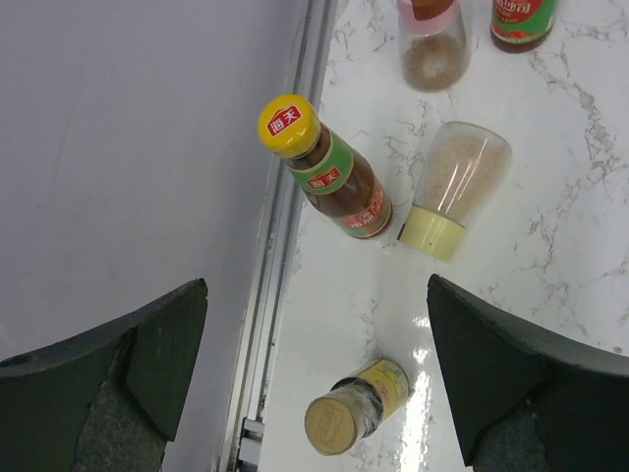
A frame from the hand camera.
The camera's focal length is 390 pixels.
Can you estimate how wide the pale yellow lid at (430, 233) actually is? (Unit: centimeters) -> 3.1cm
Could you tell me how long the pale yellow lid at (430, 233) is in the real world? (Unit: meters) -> 0.046m
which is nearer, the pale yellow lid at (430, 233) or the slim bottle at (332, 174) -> The slim bottle
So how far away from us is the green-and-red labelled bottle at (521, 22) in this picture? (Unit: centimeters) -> 32.1cm
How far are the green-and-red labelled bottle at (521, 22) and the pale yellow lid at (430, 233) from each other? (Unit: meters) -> 0.196m
